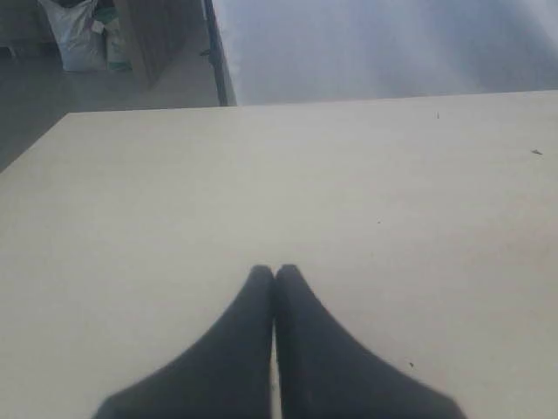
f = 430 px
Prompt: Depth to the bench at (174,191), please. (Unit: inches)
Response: 19.1

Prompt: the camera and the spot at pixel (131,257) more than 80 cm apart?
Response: nope

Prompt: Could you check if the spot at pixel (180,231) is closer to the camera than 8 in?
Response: nope

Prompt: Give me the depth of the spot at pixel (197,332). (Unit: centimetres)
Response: 32.4

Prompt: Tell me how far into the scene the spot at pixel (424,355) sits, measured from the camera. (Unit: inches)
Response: 11.7

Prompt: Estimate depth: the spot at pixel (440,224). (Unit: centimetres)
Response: 41.4

